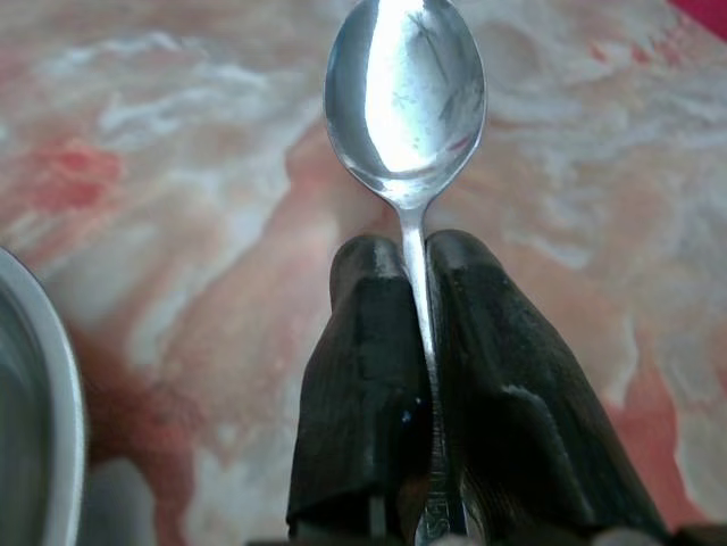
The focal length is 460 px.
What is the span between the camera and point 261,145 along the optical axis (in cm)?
20.6

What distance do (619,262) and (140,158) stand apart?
0.20 meters

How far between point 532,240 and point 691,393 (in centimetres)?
7.2

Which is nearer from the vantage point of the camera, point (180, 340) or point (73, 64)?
point (180, 340)

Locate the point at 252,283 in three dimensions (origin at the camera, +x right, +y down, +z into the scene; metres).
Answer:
(-0.038, 0.007, 0.160)

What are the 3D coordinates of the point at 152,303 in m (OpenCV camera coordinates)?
(-0.071, 0.013, 0.154)

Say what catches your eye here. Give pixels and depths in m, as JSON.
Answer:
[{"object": "shiny metal spoon", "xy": [407, 97], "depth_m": 0.114}]

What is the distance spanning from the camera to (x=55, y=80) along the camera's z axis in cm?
22.8

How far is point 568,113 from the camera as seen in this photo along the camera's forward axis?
23.3cm

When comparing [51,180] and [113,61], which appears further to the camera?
[113,61]

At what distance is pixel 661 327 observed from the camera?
156 mm

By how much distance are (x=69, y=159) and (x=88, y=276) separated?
6.9cm

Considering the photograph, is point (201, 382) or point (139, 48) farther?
point (139, 48)

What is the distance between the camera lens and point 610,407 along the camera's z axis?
0.456ft

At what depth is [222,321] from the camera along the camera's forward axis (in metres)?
0.15

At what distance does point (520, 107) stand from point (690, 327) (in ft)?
0.44

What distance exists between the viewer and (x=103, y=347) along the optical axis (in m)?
0.14

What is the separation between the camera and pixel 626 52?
0.27 m
